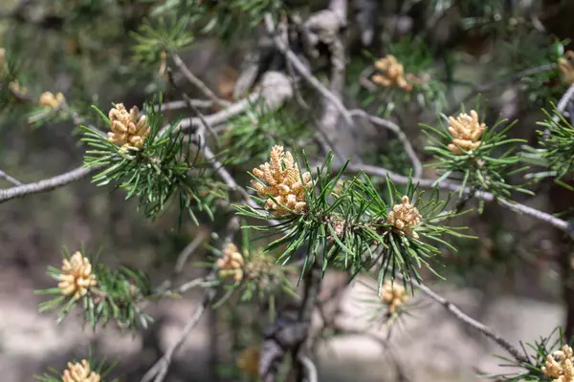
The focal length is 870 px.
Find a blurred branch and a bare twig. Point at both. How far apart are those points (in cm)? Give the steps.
Blurred branch: at (472, 322), depth ~ 45.3 cm
Bare twig: at (265, 94), depth ~ 56.3 cm
Gap across the image ~ 17.1 cm
Depth gap = 56.3 - 45.3 = 11.0 cm
Distance = sqrt(gap across the image**2 + depth gap**2) = sqrt(17.1**2 + 11.0**2) = 20.3 cm
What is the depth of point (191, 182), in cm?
45.6
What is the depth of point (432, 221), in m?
0.408
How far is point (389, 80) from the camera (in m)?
0.555
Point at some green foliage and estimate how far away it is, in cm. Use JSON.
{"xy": [358, 225], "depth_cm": 39.2}
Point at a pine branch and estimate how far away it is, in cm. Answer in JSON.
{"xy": [457, 188], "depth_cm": 47.3}
